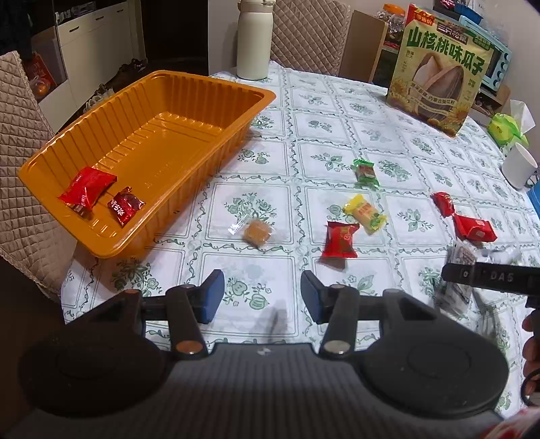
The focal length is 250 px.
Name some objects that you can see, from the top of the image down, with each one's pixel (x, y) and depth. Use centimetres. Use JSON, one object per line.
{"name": "cream thermos bottle", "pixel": [255, 24], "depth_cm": 36.7}
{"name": "beige quilted chair", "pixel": [310, 35], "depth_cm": 88.1}
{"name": "sunflower seed bag", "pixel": [442, 65], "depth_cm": 32.9}
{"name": "orange plastic tray", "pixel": [163, 135], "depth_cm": 32.4}
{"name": "green candy packet", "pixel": [364, 170], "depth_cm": 29.4}
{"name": "red candy packet", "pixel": [84, 190], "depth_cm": 21.6}
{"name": "red candy packet", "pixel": [443, 200], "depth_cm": 27.8}
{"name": "red candy packet", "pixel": [125, 204], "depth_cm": 22.6}
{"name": "yellow candy packet", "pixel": [366, 214], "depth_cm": 25.3}
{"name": "clear plastic snack packet", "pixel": [254, 231], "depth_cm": 22.9}
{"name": "brown candy in clear wrapper", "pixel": [257, 232], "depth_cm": 22.8}
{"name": "red candy packet", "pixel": [339, 243], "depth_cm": 22.3}
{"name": "clear plastic snack packet", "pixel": [457, 297], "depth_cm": 19.0}

